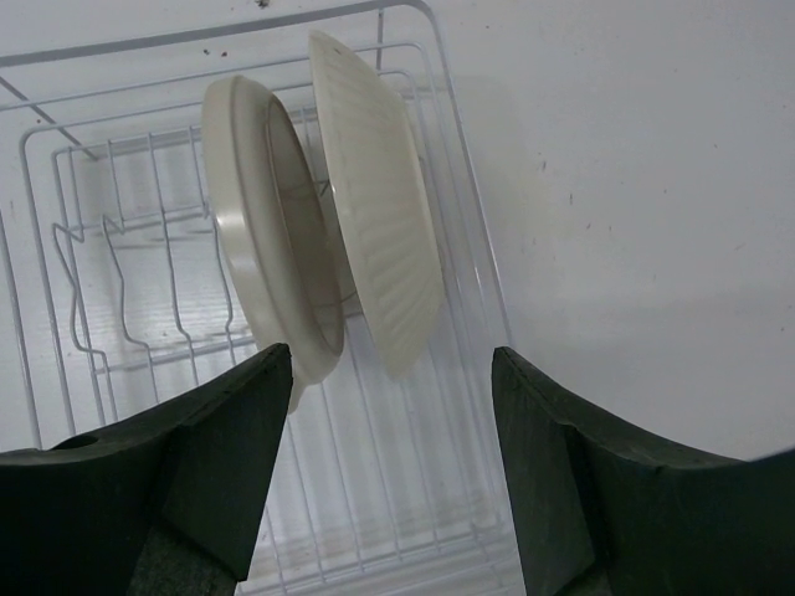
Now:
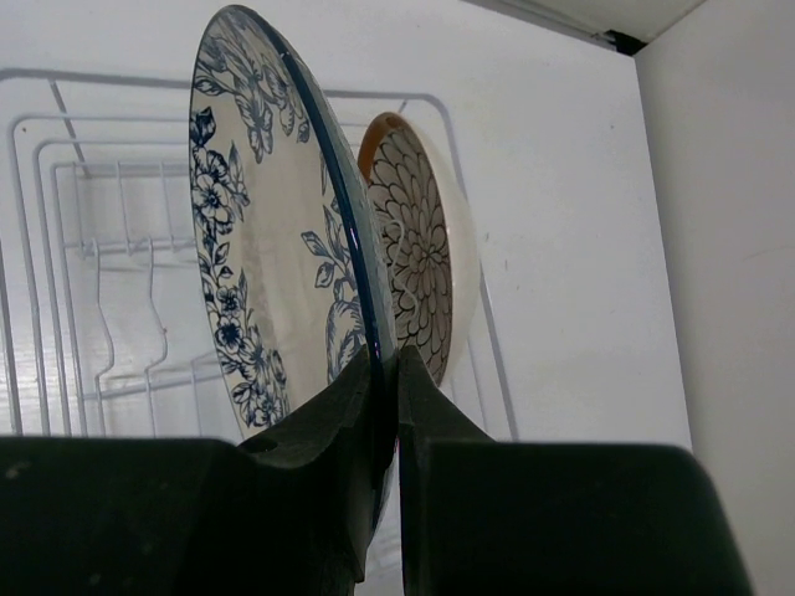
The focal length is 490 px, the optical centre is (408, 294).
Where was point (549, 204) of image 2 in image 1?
[638, 111]
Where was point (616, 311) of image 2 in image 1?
[743, 245]
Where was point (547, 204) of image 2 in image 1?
[634, 111]
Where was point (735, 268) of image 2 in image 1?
out of view
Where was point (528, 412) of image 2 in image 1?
[600, 381]
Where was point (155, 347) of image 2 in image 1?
[168, 320]
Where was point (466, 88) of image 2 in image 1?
out of view
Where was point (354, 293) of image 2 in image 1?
moved
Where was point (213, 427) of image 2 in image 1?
hidden
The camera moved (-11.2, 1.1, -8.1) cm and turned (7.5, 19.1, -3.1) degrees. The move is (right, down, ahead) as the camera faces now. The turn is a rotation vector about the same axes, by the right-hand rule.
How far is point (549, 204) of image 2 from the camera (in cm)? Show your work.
Match in image 1: (638, 111)
Lens distortion: small
Corrected for the turn = (638, 111) rotated by (-7.5, -19.1, 3.1) degrees = (462, 201)
Shift in x = 462 − 549 = -87 px
Pixels from centre = 462 − 408 = 54 px
Depth = (focal length × move right − pixels from centre × move ahead) / shift = (490 × (-11.2) − 54 × (-8.1)) / (-87) = (-5488 − (-437.4)) / (-87) = -5050.6 / (-87) = 58.1 cm
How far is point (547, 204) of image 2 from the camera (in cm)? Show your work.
Match in image 1: (634, 111)
Lens distortion: small
Corrected for the turn = (634, 111) rotated by (-7.5, -19.1, 3.1) degrees = (459, 201)
Shift in x = 459 − 547 = -88 px
Pixels from centre = 459 − 408 = 51 px
Depth = (focal length × move right − pixels from centre × move ahead) / shift = (490 × (-11.2) − 51 × (-8.1)) / (-88) = (-5488 − (-413.1)) / (-88) = -5074.9 / (-88) = 57.7 cm
